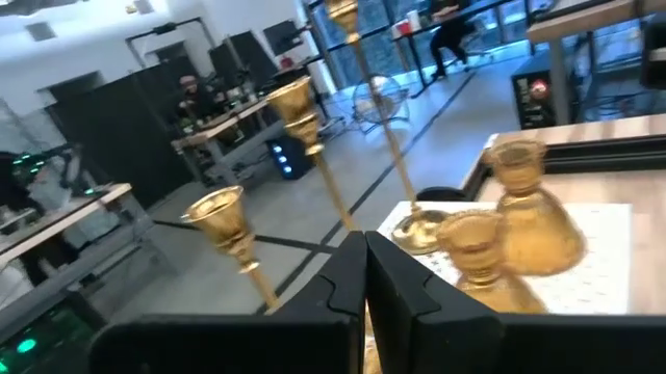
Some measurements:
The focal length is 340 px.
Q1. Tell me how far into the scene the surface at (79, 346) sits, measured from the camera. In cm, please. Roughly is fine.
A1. It's 200cm away.

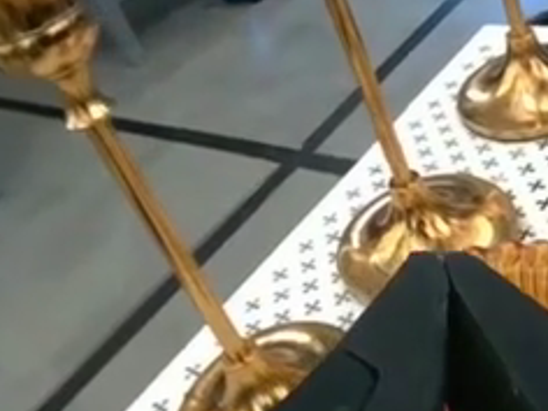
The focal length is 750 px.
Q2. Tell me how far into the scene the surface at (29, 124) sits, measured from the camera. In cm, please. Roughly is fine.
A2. It's 329cm away.

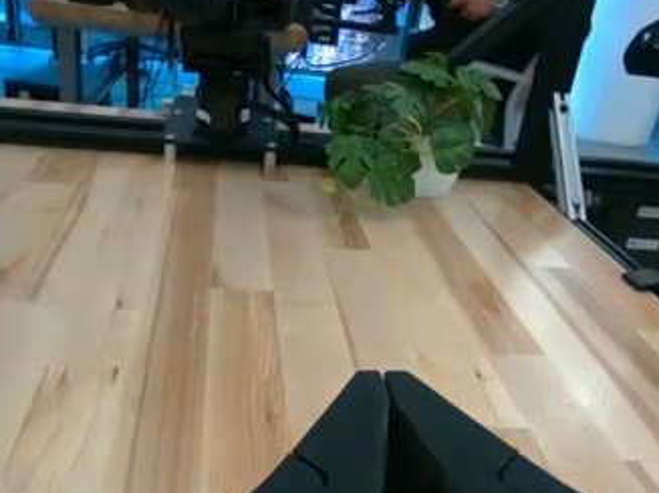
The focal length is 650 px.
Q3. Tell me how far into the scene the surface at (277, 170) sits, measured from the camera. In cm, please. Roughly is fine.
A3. It's 76cm away.

